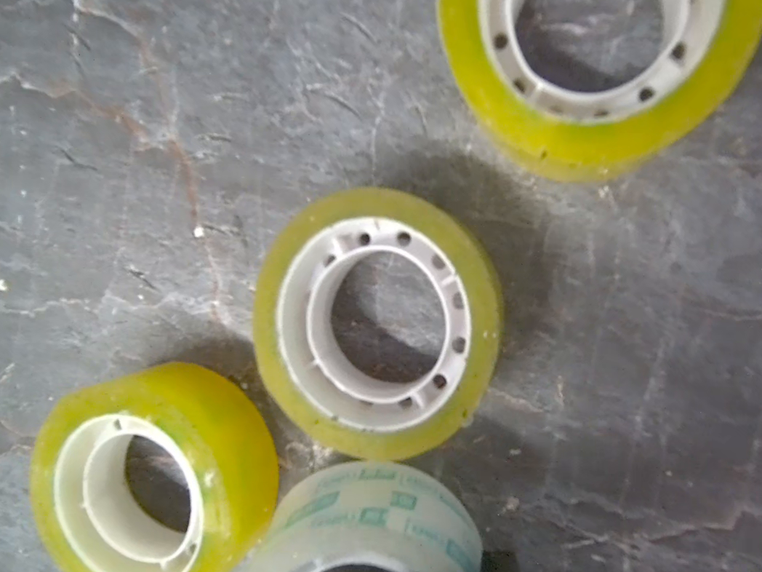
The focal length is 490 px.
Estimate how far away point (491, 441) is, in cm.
10.3
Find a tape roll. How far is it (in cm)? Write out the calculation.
Position in the image: (144, 568)
Edges: (38, 530), (275, 458)
Size in pixels = sqrt((275 - 38)^2 + (530 - 458)^2) = 248 px
Physical size ≈ 5.2 cm
Depth = focal length * physical size / size in pixels = 490 * 5.2 / 248 = 10.3 cm
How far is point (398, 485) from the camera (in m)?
0.092
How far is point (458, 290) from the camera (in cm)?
8.7
